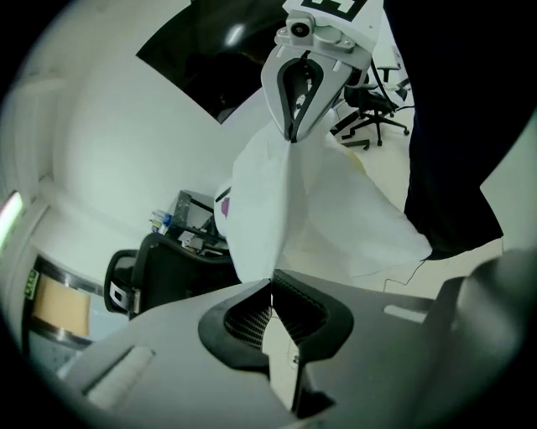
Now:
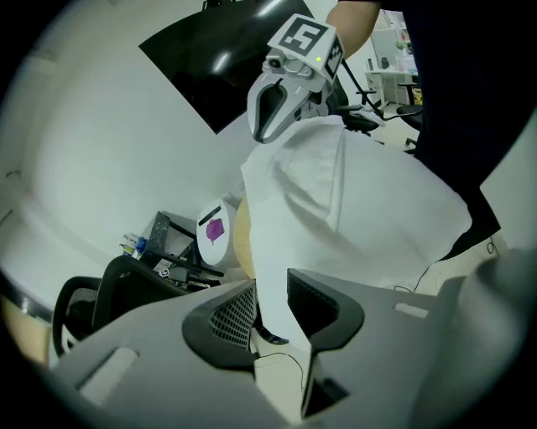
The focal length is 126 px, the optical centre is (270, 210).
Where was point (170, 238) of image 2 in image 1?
[192, 212]
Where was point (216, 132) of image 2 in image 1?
[221, 123]
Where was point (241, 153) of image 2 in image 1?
[252, 135]
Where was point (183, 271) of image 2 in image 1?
[200, 241]
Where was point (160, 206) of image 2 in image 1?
[182, 186]
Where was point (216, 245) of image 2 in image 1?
[228, 220]
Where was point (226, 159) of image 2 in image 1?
[238, 141]
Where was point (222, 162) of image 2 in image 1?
[235, 144]
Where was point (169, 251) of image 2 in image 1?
[191, 224]
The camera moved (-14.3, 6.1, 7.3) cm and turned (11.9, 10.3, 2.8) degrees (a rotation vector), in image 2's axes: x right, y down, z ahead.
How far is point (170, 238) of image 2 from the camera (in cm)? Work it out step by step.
In image 1: (192, 212)
Lens distortion: too large to triangulate
Depth by eye ≈ 119.3 cm
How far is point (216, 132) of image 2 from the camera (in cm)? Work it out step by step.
In image 1: (221, 123)
Lens distortion: too large to triangulate
Depth by eye ≈ 60.8 cm
